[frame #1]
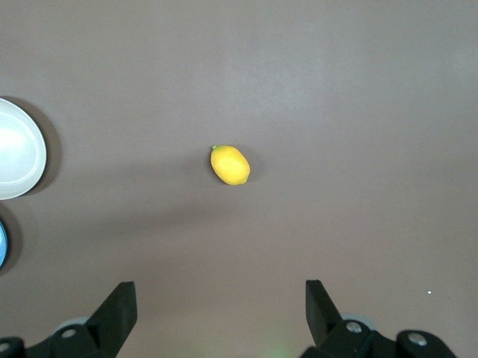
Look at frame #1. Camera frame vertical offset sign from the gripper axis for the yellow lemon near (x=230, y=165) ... up
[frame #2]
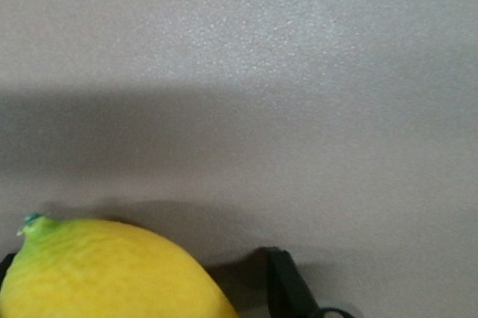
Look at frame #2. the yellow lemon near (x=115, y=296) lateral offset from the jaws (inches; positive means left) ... +0.2
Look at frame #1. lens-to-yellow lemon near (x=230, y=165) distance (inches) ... 21.8
